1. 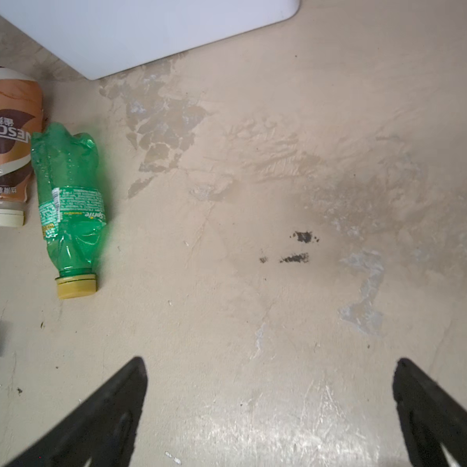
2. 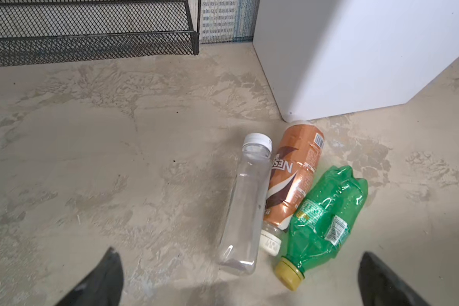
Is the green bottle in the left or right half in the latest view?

right

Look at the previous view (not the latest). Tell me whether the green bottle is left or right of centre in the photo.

left

